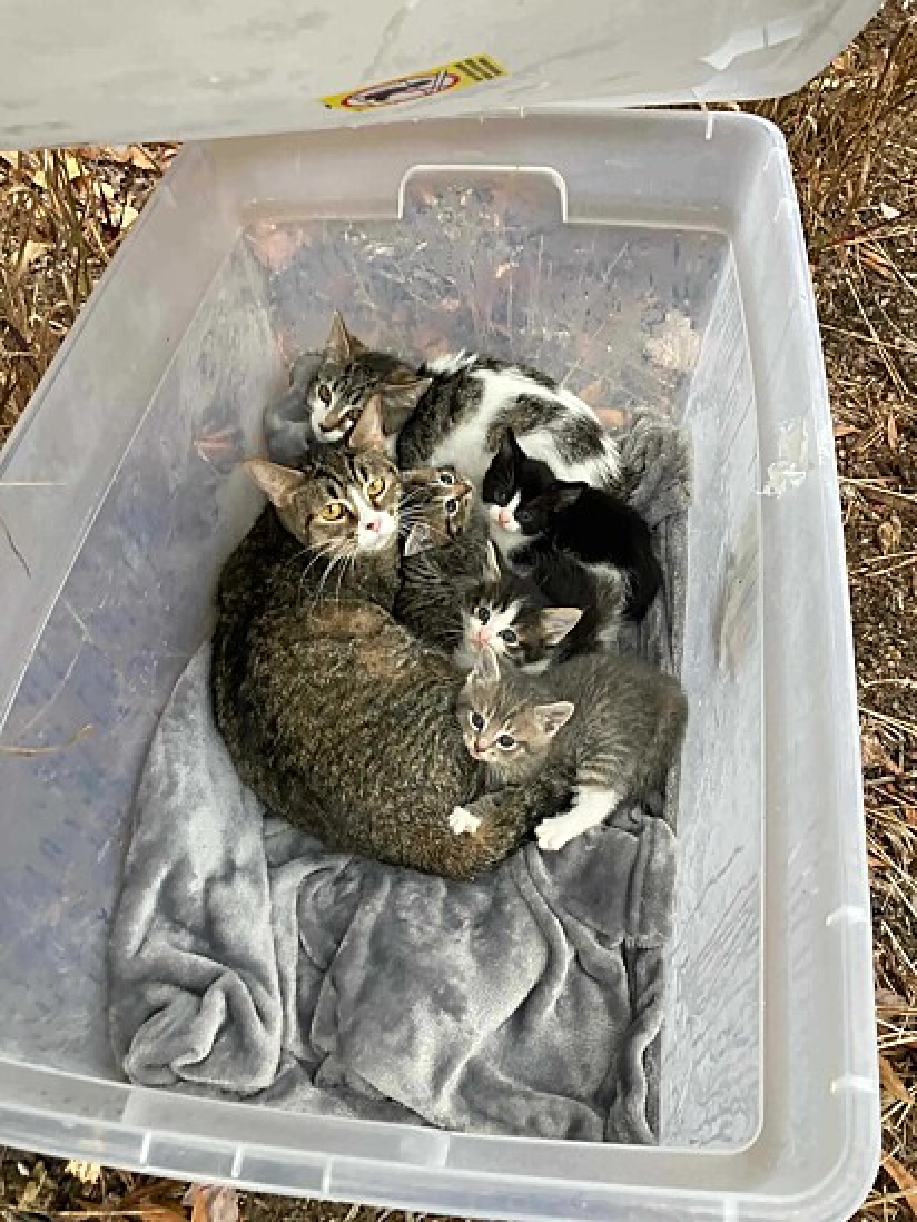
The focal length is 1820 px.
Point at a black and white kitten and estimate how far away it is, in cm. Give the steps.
Position in the image: (457, 412)
Endpoints: (310, 381), (617, 448)
Apparent size = √((617 − 310)² + (448 − 381)²) = 314 px
Physical size ≈ 22.9 cm
Distance = focal length × physical size / apparent size = 1820 × 22.9 / 314 = 132.7 cm
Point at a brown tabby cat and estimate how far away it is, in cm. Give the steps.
Position in the image: (350, 682)
Endpoints: (257, 464), (435, 873)
Apparent size = √((435 − 257)² + (873 − 464)²) = 446 px
Physical size ≈ 29.7 cm
Distance = focal length × physical size / apparent size = 1820 × 29.7 / 446 = 121.2 cm
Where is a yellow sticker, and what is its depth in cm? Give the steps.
Position in the image: (417, 85)
Endpoints: (323, 105), (504, 67)
Apparent size = √((504 − 323)² + (105 − 67)²) = 185 px
Physical size ≈ 9.7 cm
Distance = focal length × physical size / apparent size = 1820 × 9.7 / 185 = 95.4 cm
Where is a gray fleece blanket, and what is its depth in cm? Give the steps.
Position in the image: (397, 944)
Endpoints: (110, 1004), (671, 878)
Apparent size = √((671 − 110)² + (1004 − 878)²) = 575 px
Physical size ≈ 37.4 cm
Distance = focal length × physical size / apparent size = 1820 × 37.4 / 575 = 118.4 cm
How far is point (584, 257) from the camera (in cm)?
134.2
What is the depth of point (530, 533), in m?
1.27
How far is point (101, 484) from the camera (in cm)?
117.9
